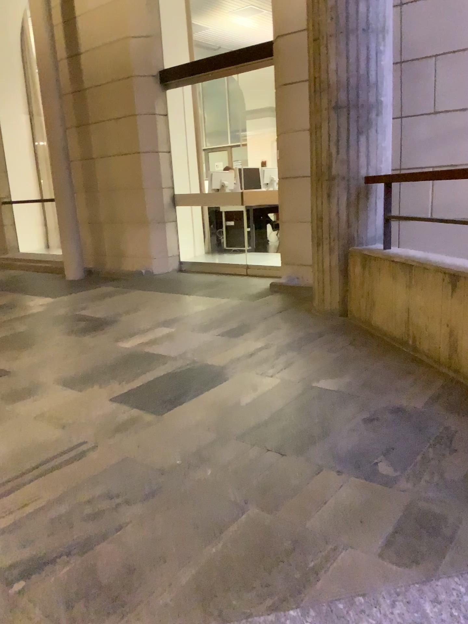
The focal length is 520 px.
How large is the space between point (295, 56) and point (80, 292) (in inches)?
111

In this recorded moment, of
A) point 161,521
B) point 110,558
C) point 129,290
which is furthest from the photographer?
point 129,290

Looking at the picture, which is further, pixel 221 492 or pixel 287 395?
pixel 287 395

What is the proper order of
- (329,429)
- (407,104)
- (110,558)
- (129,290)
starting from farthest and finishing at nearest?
(129,290)
(407,104)
(329,429)
(110,558)

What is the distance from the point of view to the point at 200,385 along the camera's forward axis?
98.4 inches

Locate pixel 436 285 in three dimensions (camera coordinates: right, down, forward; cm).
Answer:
(99, -10, 253)

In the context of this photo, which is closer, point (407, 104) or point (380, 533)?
point (380, 533)

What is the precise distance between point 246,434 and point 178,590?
80 cm

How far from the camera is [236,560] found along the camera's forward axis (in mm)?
1306

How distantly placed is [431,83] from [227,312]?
2.24m

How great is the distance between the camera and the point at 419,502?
4.90ft

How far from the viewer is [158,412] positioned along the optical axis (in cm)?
222

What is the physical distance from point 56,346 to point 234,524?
2.18m

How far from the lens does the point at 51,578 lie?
1289 millimetres

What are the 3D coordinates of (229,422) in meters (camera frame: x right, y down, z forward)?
(-0.02, 0.47, 2.09)

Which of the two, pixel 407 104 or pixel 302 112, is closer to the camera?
pixel 407 104

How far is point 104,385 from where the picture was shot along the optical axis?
2.57 metres

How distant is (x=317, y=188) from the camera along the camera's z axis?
3.52 meters

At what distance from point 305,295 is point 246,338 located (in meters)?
1.30

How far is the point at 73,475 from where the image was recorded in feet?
5.73

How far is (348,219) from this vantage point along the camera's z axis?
11.1 ft

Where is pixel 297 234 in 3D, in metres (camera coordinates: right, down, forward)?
(0.58, -0.63, 4.63)

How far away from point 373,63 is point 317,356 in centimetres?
191
